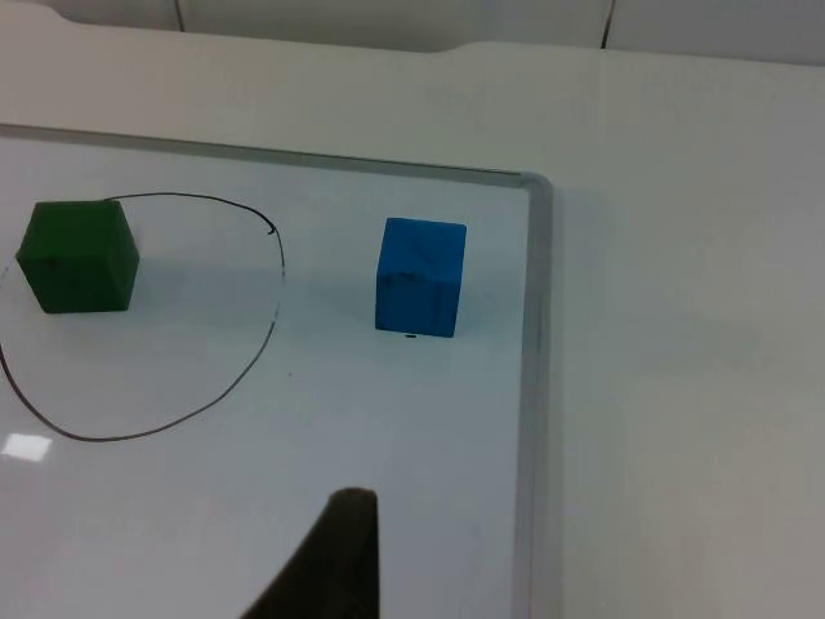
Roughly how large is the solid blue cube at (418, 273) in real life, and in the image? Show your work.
Physical size ≈ 6.9 cm
Edge pixels: (413, 333), (424, 220)
Size in pixels = √((424 − 413)² + (333 − 220)²) = 114 px
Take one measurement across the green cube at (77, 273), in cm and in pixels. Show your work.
Physical size ≈ 6.5 cm
Edge pixels: (76, 203), (79, 311)
Size in pixels = √((79 − 76)² + (311 − 203)²) = 108 px
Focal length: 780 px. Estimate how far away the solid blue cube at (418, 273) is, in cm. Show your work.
Depth = focal length × physical size / size in pixels = 780 × 6.9 / 114 = 47.2 cm
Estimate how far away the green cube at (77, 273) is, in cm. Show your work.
Depth = focal length × physical size / size in pixels = 780 × 6.5 / 108 = 46.9 cm
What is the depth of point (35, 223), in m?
0.47
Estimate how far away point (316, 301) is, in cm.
49.9
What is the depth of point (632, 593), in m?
0.38
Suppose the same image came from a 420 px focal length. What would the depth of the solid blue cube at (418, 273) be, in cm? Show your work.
Depth = focal length × physical size / size in pixels = 420 × 6.9 / 114 = 25.4 cm
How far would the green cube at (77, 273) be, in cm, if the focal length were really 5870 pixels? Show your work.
Depth = focal length × physical size / size in pixels = 5870 × 6.5 / 108 = 353.3 cm
